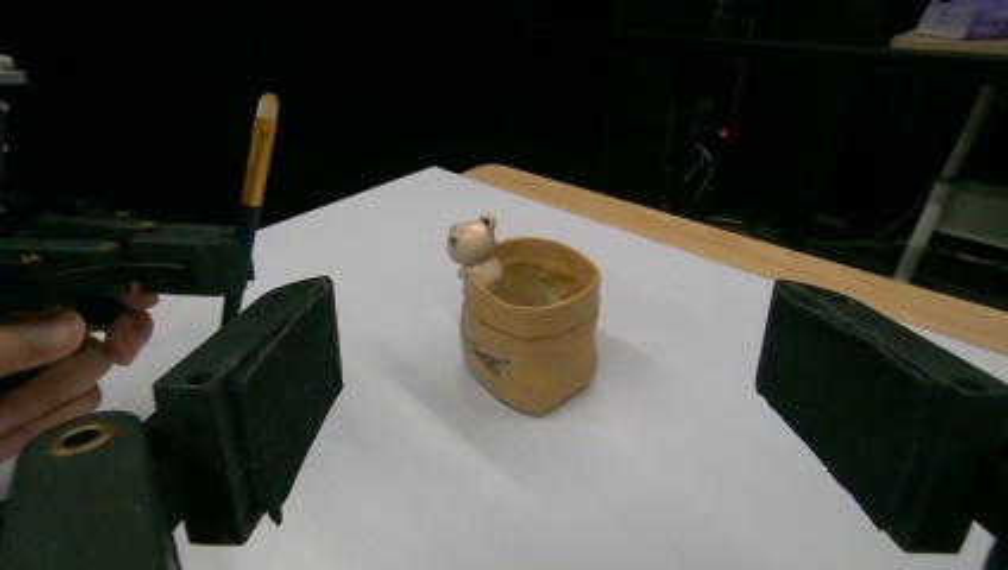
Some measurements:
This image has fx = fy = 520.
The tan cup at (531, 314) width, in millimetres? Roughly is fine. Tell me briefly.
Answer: Just about 73 millimetres.
